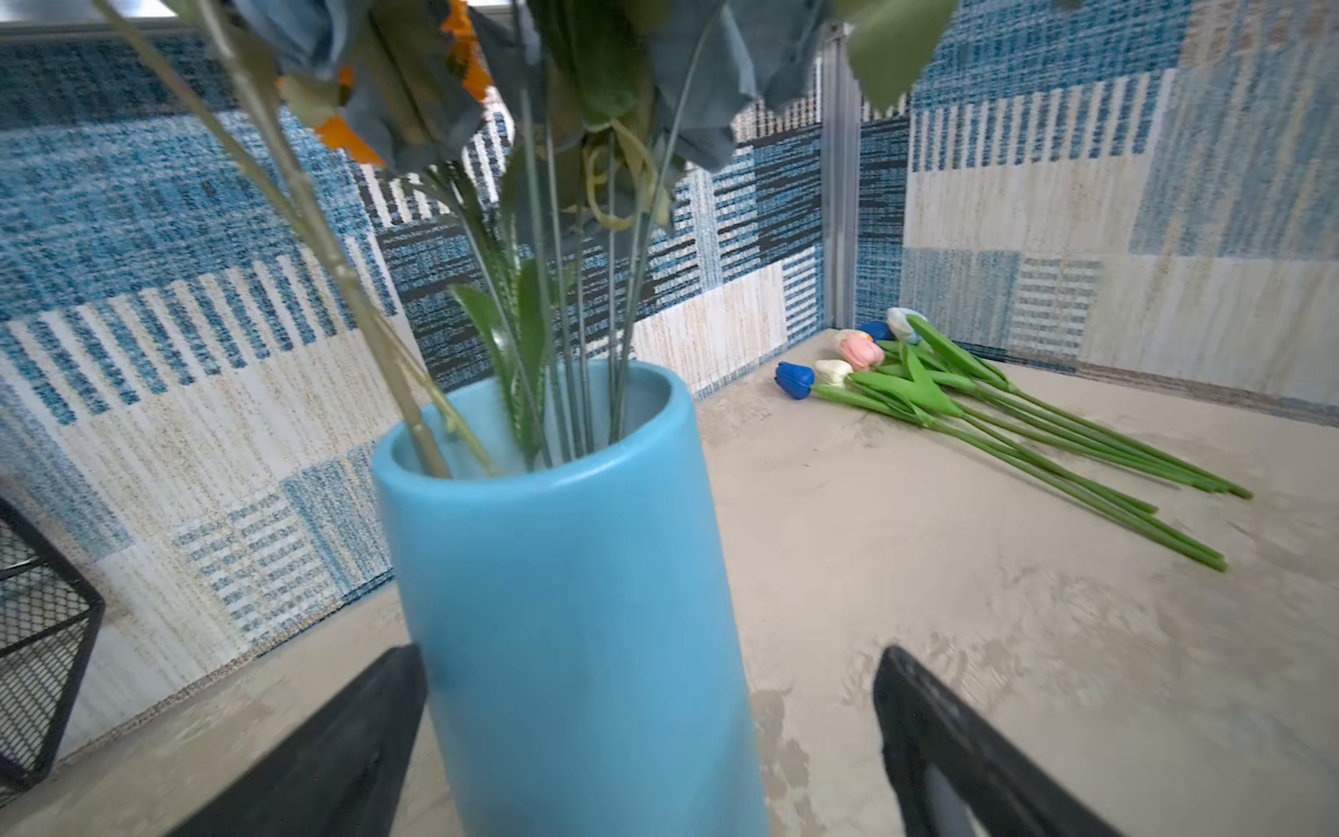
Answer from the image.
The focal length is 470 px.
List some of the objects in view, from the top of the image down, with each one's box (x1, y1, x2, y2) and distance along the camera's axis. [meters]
blue patterned rug: [0, 40, 824, 753], 0.326 m
artificial flower bouquet: [775, 308, 1252, 571], 0.489 m

